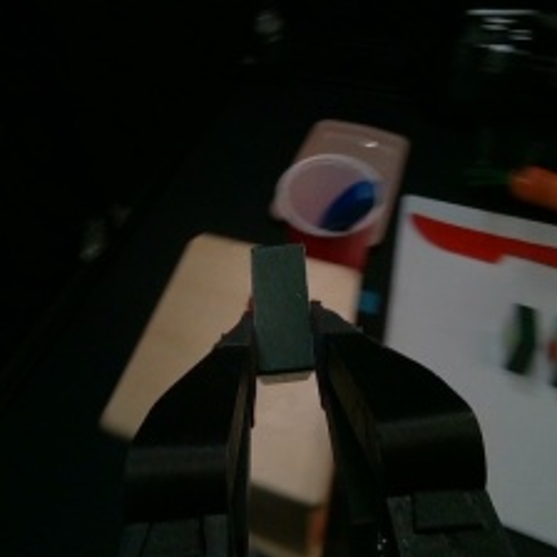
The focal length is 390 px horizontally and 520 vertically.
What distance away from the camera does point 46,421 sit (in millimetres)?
371

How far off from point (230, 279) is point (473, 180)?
38.1 cm

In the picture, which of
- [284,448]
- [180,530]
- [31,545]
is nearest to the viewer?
[180,530]

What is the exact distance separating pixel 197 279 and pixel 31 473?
205mm

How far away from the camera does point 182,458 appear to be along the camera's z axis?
7.1cm

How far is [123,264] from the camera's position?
47.6 cm

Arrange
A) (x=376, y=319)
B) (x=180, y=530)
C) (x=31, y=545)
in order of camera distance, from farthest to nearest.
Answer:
(x=376, y=319), (x=31, y=545), (x=180, y=530)

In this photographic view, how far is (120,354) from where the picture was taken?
1.334 feet

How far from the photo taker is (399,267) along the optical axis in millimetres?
447

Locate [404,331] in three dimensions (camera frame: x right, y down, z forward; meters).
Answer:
(0.129, 0.041, 0.401)

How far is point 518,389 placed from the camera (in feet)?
1.191

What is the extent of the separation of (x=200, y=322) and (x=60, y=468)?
7.05 inches

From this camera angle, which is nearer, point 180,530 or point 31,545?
point 180,530

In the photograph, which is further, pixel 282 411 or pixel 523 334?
pixel 523 334

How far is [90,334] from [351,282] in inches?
11.44

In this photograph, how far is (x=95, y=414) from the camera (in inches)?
14.66

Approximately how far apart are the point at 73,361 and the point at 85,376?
23mm

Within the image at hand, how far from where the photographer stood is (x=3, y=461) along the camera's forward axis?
35.2 centimetres

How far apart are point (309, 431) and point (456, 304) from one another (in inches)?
9.85

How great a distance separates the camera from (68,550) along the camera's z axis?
1.017 ft

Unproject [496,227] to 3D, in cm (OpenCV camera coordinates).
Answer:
(26.6, -4.7, 47.5)

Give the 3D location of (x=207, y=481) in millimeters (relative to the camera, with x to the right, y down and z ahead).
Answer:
(-13, 27, 70)

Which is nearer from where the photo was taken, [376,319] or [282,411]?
[282,411]
